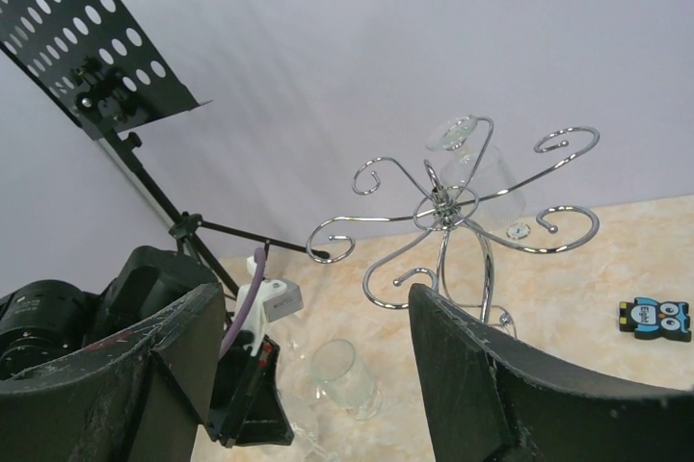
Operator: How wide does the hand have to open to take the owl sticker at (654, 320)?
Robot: 4.8 centimeters
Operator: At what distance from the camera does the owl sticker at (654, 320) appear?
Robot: 50.9 centimeters
